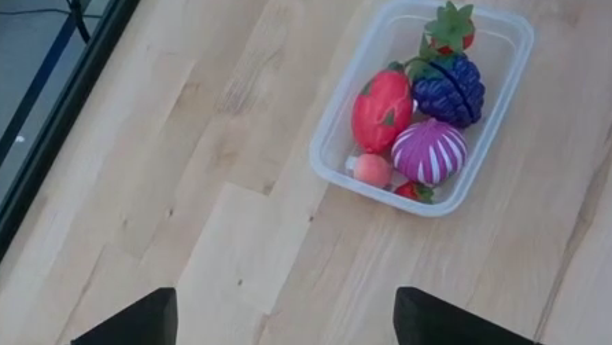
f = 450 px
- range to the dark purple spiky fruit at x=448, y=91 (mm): 332
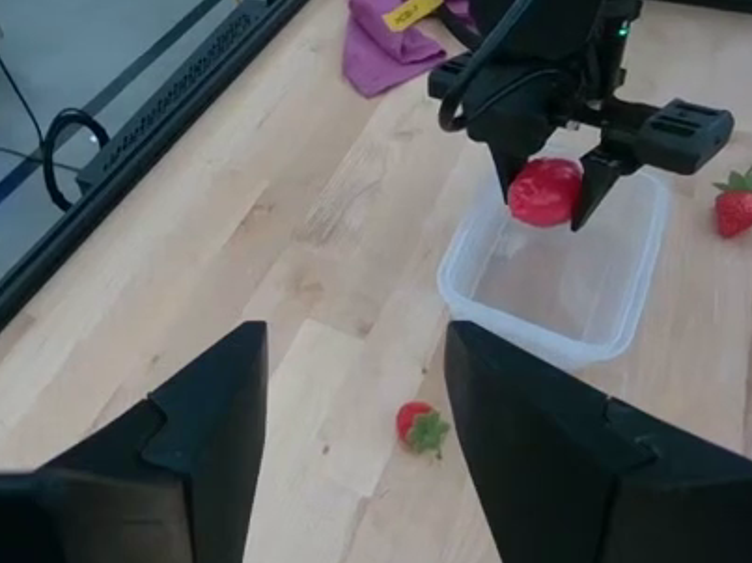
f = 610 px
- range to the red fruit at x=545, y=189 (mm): 397
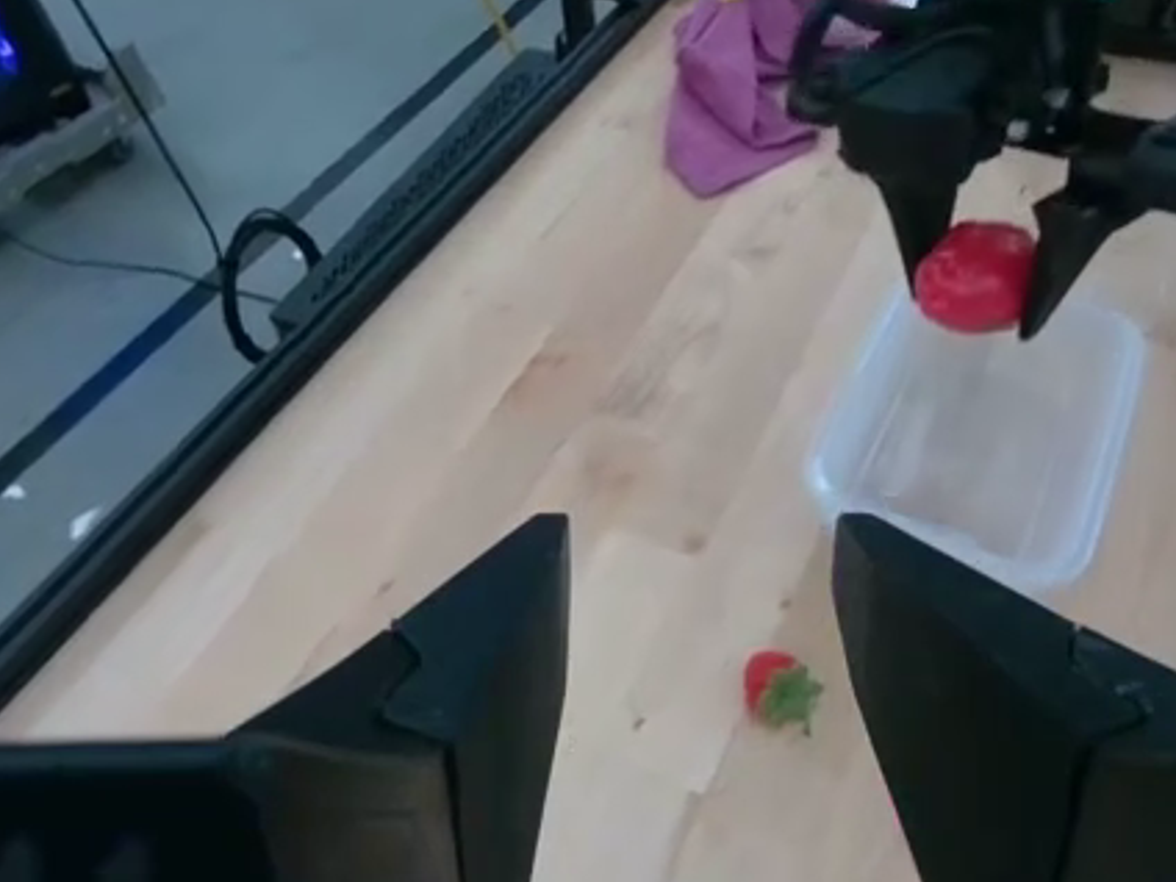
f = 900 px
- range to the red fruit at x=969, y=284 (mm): 356
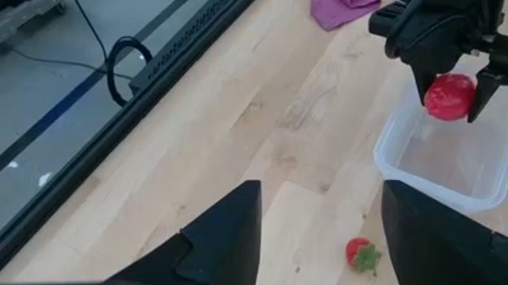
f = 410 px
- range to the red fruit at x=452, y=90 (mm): 397
